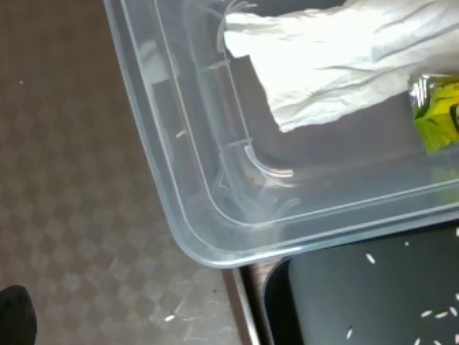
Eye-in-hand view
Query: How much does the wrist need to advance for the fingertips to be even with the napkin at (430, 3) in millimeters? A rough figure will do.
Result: 158 mm.
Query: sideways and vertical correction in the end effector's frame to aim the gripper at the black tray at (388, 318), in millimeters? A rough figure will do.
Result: Right: 81 mm, then down: 116 mm.
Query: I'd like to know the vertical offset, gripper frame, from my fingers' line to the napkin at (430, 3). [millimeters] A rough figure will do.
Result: Up: 53 mm.
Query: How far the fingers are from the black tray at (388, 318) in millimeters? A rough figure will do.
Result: 190 mm.
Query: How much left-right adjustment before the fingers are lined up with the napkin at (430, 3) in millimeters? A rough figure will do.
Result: Right: 89 mm.
